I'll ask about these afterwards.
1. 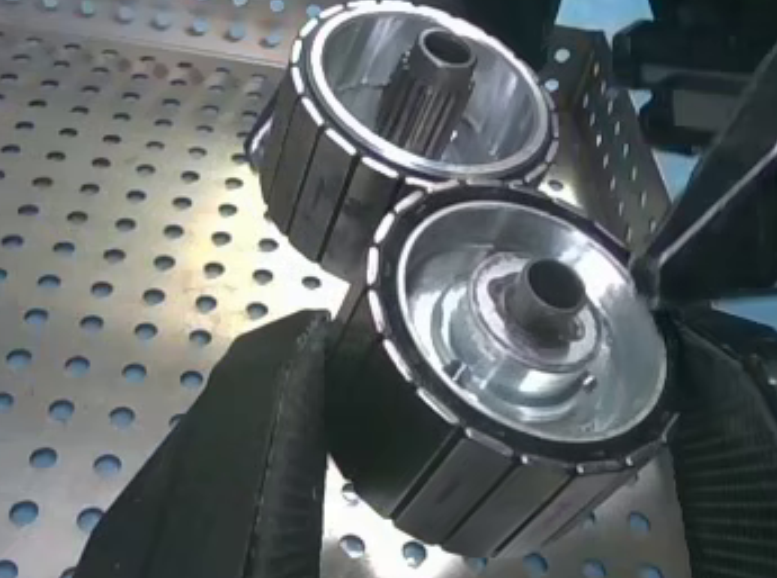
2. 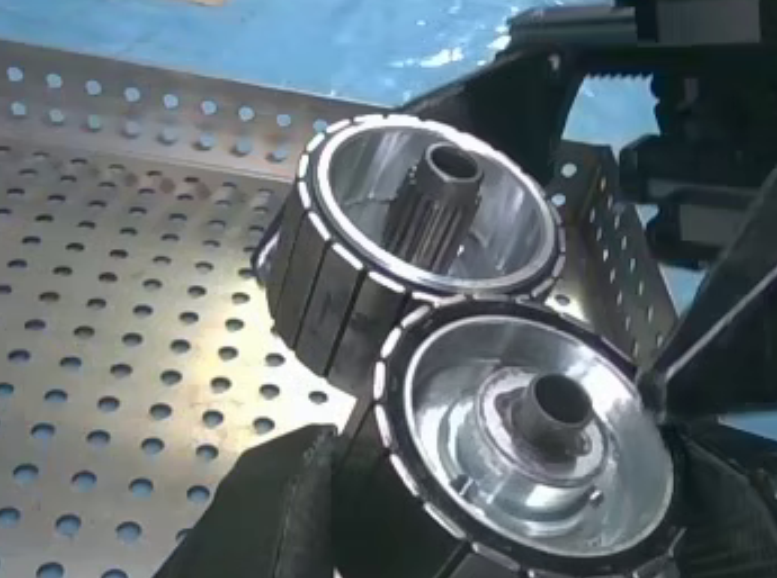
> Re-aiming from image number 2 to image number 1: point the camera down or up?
Down.
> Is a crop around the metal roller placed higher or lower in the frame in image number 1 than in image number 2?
Higher.
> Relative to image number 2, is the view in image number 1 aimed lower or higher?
Lower.
